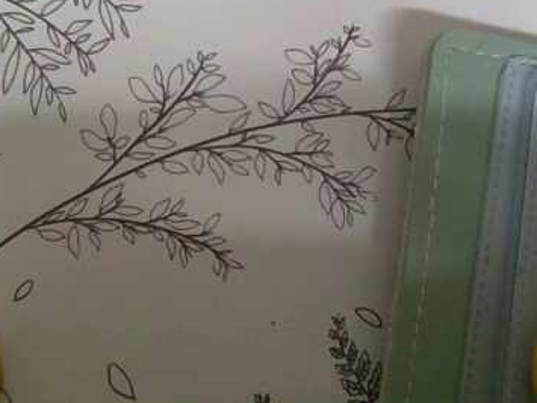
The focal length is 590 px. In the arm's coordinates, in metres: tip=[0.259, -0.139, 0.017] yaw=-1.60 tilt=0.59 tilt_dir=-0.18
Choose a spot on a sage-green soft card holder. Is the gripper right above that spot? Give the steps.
Sage-green soft card holder: at (433, 388)
Going straight down, the gripper lands at: (283, 335)
Offset right in the image ≈ 0.024 m
Offset up in the image ≈ -0.009 m
Image right, in the arm's axes = (cos(yaw), sin(yaw)) = (cos(-1.60), sin(-1.60)) = (-0.029, -1.000)
Image up, in the arm's axes = (-sin(yaw), cos(yaw)) = (1.000, -0.029)
Move = offset right * image right + offset up * image up = 0.024 * (-0.029, -1.000) + (-0.009) * (1.000, -0.029) = (-0.010, -0.024) m
Goal = tip + move = (0.259, -0.139) + (-0.010, -0.024) = (0.249, -0.163) m
Length of the move = sqrt((-0.010)^2 + (-0.024)^2) = 0.026 m
Lined up (within 0.02 m)? 0.026 >= 0.02, so no
